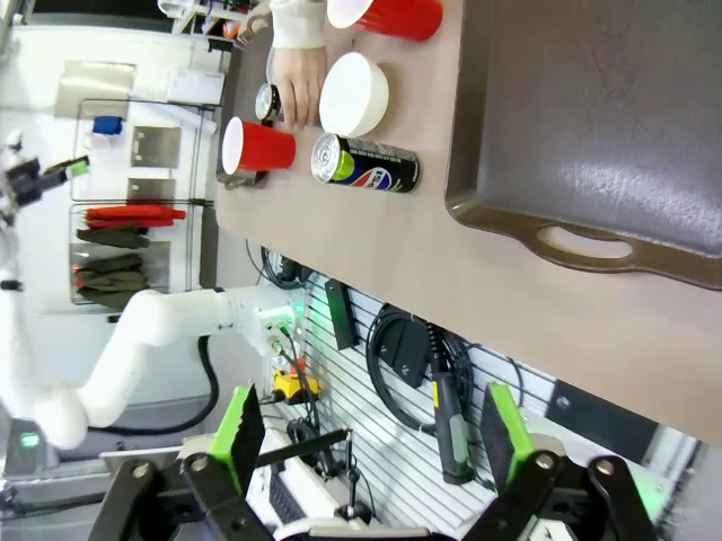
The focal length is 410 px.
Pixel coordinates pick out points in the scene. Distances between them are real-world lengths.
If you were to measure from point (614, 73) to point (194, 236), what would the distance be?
4192 mm

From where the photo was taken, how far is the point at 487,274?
39.1 centimetres

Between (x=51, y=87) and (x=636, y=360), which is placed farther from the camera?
(x=51, y=87)

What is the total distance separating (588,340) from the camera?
0.306 metres

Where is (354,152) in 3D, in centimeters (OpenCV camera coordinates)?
(-0.7, -12.6, 39.4)

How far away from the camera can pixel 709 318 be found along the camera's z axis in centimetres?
22.2

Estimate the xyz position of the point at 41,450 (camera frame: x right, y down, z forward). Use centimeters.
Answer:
(-329.7, 175.4, 300.2)

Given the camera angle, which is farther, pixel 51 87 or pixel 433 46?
pixel 51 87

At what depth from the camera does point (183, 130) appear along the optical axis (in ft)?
11.933

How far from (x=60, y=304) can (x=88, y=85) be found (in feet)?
7.259

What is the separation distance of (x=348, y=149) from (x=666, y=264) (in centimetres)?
30.1

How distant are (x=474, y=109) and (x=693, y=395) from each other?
32.5cm

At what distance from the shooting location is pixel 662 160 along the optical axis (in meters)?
0.240

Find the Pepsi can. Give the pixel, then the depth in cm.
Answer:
(367, 165), 40.6 cm

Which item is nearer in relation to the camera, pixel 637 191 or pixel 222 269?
pixel 637 191

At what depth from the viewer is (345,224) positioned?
580 millimetres

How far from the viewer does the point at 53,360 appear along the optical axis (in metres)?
3.428

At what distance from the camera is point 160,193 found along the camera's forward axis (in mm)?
3699
